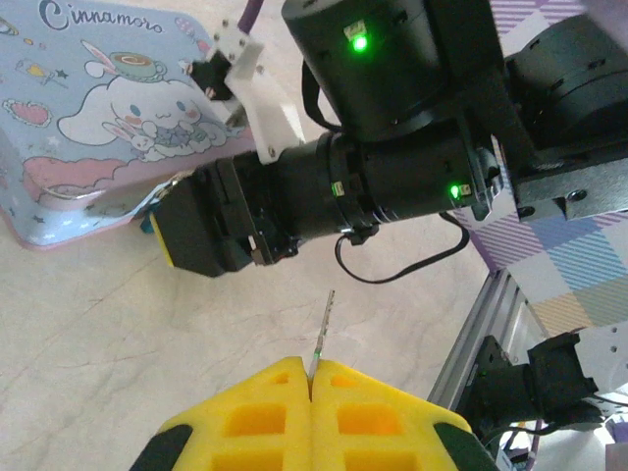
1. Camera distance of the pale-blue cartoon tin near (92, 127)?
211 millimetres, roughly.
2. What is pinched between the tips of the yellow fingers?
A thin, key-like metal strip
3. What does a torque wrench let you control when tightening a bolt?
How much turning force is applied
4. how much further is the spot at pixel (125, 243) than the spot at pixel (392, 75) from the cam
The spot at pixel (125, 243) sits 133 millimetres further back.
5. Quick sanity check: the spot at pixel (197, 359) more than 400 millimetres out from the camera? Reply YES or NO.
NO
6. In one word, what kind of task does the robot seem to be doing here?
Manipulation
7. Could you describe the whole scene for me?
A yellow-fingered gripper is in the foreground over a pale, marble-like surface, with a thin metal piece between its tips. A black robot arm with glowing green lights reaches across the view towards a pale-blue container decorated with a white cartoon character. Patterned patchwork fabric and more black machine parts are visible on the right.
